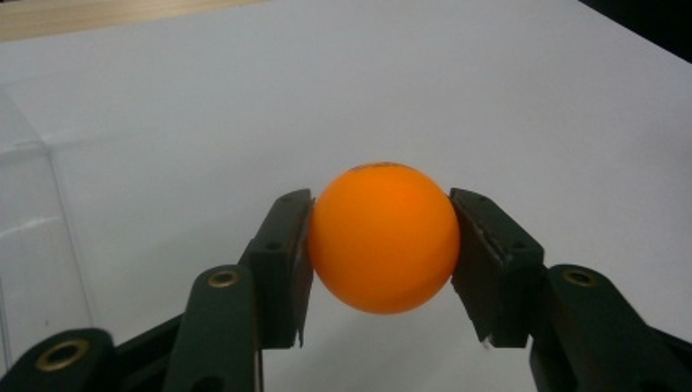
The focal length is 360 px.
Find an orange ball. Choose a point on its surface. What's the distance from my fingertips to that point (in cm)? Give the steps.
Where the fingertips would meet: pixel (376, 219), depth ≈ 11.4 cm
Orange ball: pixel (382, 236), depth ≈ 7.0 cm
Ahead = object depth - fingertip depth = 7.0 - 11.4 = -4.4 cm
Right of the fingertips ≈ -0.2 cm
Down from the fingertips ≈ 0.0 cm
Distance = √(ahead² + right² + down²) = √((-4.4)² + (-0.2)² + 0.0²) = 4.4 cm
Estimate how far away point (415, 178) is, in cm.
7.6
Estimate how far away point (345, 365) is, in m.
0.159
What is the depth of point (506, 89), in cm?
30.6
